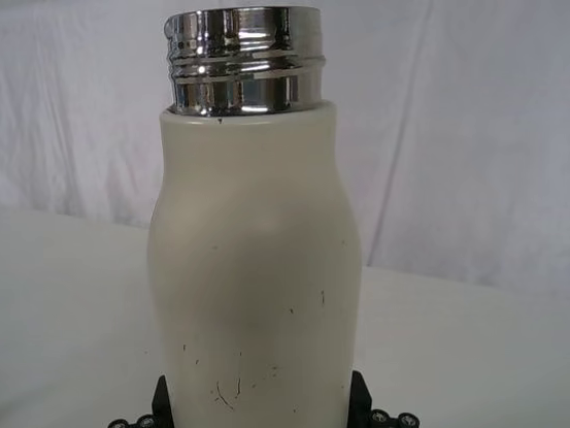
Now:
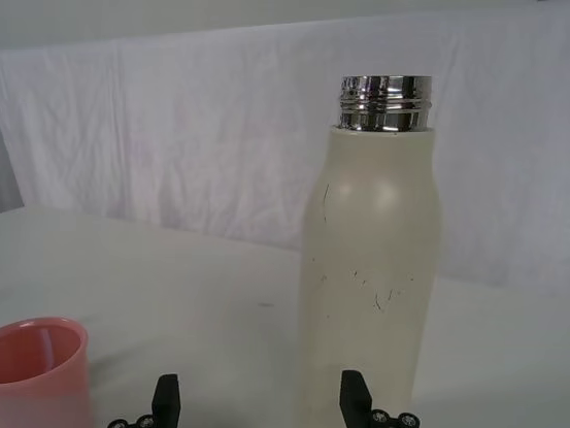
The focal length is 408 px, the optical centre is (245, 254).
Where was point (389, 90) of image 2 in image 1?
[241, 35]
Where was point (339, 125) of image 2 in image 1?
[173, 107]
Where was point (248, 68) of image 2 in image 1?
hidden
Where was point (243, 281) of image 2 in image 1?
hidden
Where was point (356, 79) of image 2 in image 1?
[184, 19]
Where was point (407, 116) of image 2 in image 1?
[280, 82]
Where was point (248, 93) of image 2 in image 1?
hidden
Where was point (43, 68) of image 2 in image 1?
out of view
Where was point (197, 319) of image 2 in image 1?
[119, 347]
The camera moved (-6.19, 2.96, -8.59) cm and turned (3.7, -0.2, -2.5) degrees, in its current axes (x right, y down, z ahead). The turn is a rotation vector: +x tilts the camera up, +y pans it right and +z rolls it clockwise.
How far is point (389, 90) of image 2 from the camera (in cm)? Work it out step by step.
Match in image 1: (241, 35)
Lens distortion: small
Corrected for the turn = (241, 35) rotated by (-3.7, 0.2, 2.5) degrees = (251, 68)
Parallax in x = 251 - 389 = -138 px
Pixels from centre = 251 - 245 = 6 px
Depth = (focal length * move right - pixels from centre * move ahead) / parallax = (408 * (-6.19) - 6 * (-8.59)) / (-138) = (-2525.52 - (-51.54)) / (-138) = -2473.98 / (-138) = 17.9 cm
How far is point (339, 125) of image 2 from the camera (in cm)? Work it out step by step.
Match in image 1: (173, 107)
Lens distortion: small
Corrected for the turn = (173, 107) rotated by (-3.7, 0.2, 2.5) degrees = (182, 133)
Parallax in x = 182 - 339 = -157 px
Pixels from centre = 182 - 245 = -63 px
Depth = (focal length * move right - pixels from centre * move ahead) / parallax = (408 * (-6.19) - (-63) * (-8.59)) / (-157) = (-2525.52 - 541.17) / (-157) = -3066.69 / (-157) = 19.5 cm
